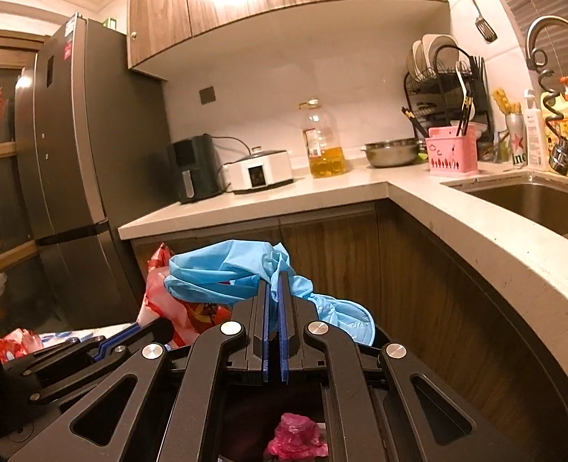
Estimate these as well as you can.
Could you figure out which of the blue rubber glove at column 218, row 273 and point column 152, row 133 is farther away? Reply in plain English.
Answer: Looking at the blue rubber glove at column 218, row 273 and point column 152, row 133, the one further back is point column 152, row 133.
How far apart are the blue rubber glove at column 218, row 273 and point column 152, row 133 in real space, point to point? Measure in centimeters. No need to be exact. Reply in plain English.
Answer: Measured point to point, the blue rubber glove at column 218, row 273 and point column 152, row 133 are 127 centimeters apart.
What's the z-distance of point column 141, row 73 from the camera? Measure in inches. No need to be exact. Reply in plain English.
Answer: The camera is separated from point column 141, row 73 by 37 inches.
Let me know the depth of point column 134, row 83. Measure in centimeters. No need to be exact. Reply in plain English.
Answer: The z-distance from the camera to point column 134, row 83 is 92 centimeters.
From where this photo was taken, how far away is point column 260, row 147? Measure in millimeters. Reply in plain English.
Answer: The depth of point column 260, row 147 is 1044 millimeters.
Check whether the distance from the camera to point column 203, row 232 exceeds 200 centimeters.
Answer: no
